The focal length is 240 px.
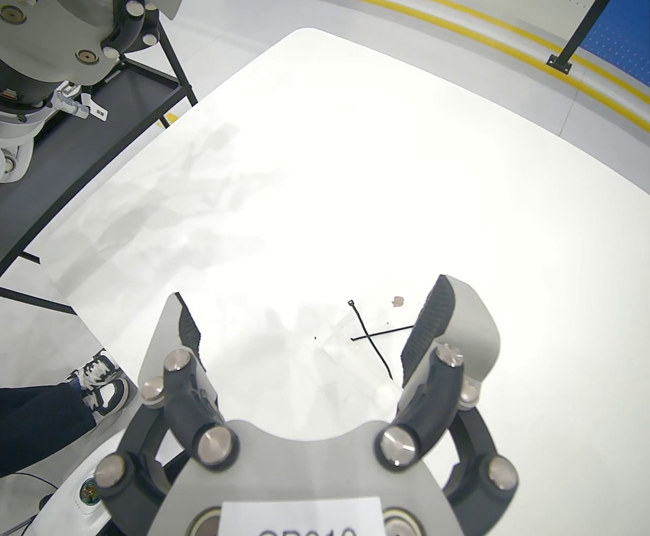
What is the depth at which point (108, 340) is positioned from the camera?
0.254m

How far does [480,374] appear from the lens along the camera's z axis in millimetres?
76

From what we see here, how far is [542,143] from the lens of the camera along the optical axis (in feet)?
1.171

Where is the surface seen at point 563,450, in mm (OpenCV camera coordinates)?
(236, 190, 211)

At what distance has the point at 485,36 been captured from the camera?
136.1 centimetres

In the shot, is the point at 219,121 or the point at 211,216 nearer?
the point at 211,216

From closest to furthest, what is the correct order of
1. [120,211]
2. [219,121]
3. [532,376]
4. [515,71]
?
[532,376], [120,211], [219,121], [515,71]

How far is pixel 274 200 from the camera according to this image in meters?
0.319

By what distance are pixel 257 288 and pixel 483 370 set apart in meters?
0.233

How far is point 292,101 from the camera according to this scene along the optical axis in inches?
15.13

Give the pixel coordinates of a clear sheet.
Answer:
[356,364]

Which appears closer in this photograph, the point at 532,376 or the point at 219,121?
the point at 532,376

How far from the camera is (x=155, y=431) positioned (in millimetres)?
74

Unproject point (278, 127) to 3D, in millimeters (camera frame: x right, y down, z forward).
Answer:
(-59, -185, 365)

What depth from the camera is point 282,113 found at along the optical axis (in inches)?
14.78

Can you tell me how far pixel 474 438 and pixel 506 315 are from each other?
0.820 feet

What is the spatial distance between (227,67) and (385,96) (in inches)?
52.88

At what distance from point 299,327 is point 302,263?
0.071 m
